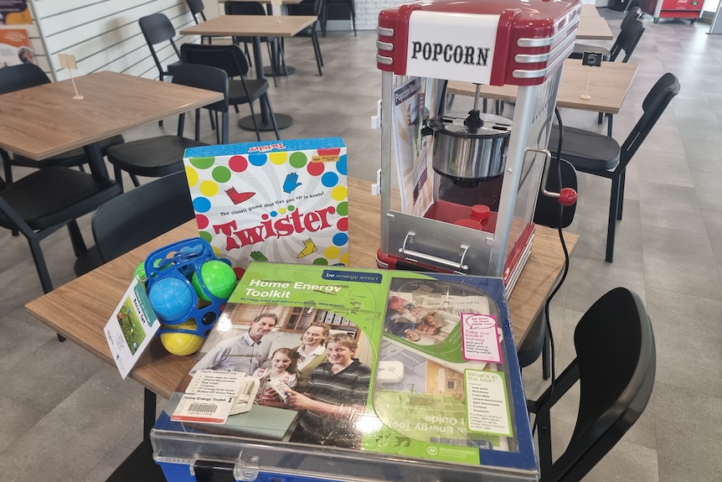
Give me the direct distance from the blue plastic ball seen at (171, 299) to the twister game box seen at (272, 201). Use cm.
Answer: 24.0cm.
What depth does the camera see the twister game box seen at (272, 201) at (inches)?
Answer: 39.5in.
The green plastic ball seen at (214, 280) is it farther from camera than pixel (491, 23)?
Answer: Yes.
